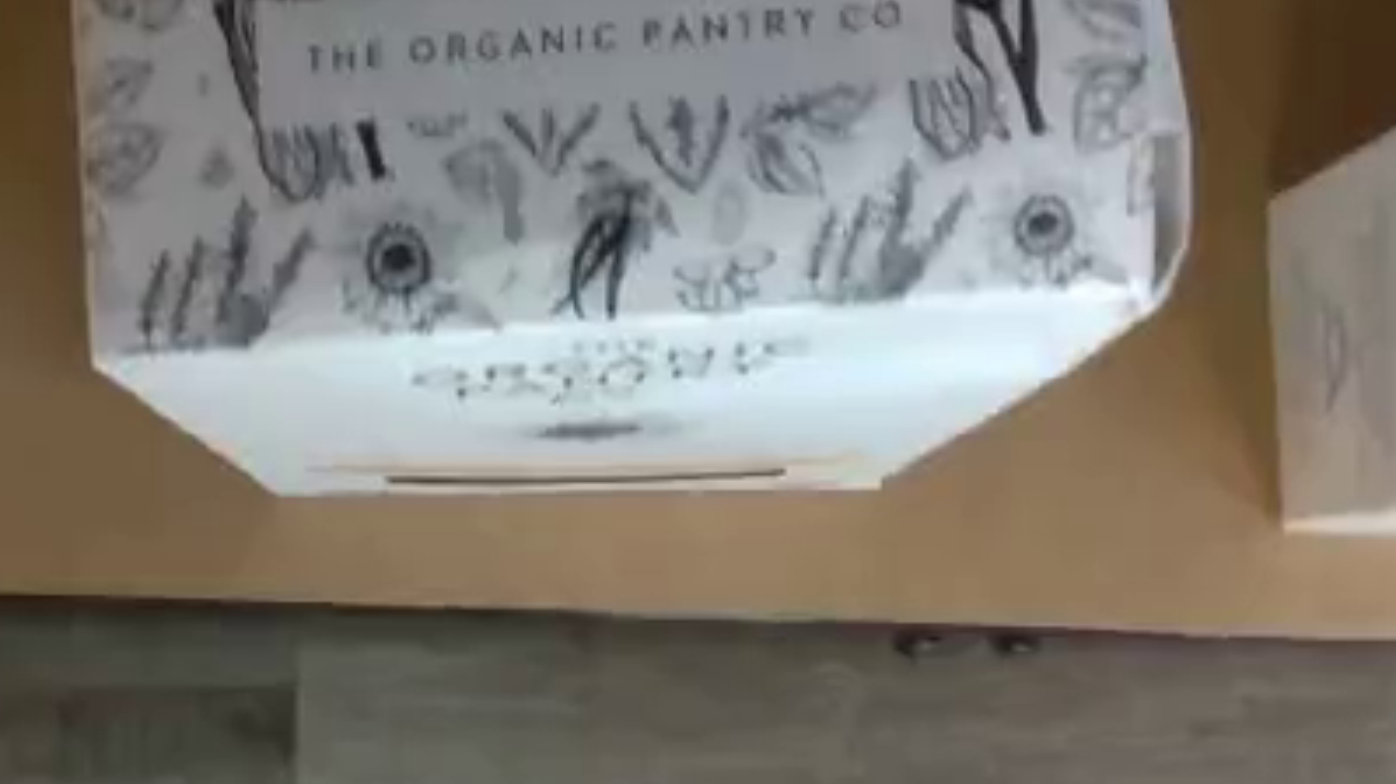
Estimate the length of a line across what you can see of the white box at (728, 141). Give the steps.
Physical span ≈ 12.2 cm
Opposite edges: (84, 162), (1182, 127)
Apparent span = sqrt((1182 - 84)^2 + (162 - 127)^2) = 1099 px
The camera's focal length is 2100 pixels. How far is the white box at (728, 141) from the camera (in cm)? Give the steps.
Distance from the camera = focal length * physical span / apparent span = 2100 * 12.2 / 1099 = 23.3 cm
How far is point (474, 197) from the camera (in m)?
0.233
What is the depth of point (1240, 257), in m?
0.418
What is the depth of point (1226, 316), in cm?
41.6
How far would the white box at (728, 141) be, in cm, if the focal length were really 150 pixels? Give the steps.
Distance from the camera = focal length * physical span / apparent span = 150 * 12.2 / 1099 = 1.7 cm
